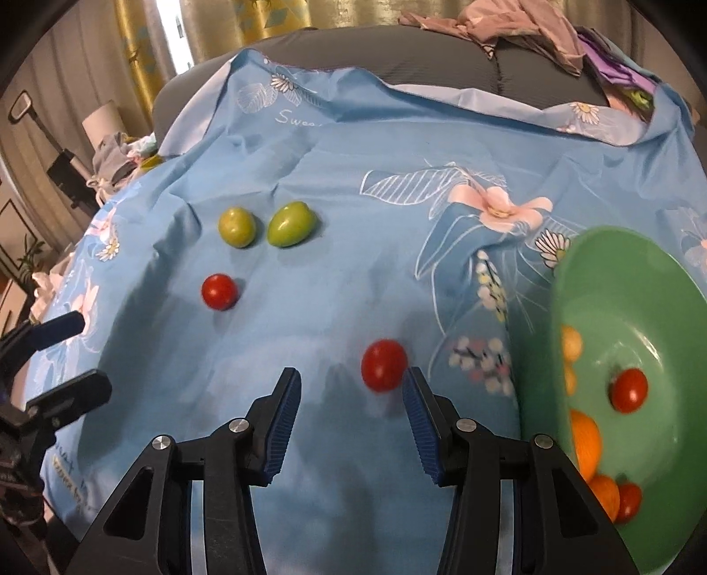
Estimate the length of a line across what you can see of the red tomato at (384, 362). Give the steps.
Actual size ≈ 3.0 cm
Opposite edges: (384, 339), (384, 392)
Size in pixels = 392 − 339 = 53 px
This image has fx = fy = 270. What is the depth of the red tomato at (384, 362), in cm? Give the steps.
Depth = focal length × actual size ÷ size in pixels = 270 × 3.0 ÷ 53 = 15.3 cm
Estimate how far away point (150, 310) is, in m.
0.20
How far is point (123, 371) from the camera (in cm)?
16.0
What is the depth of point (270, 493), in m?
0.12
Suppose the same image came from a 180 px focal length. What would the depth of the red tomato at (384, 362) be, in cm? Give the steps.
Depth = focal length × actual size ÷ size in pixels = 180 × 3.0 ÷ 53 = 10.2 cm
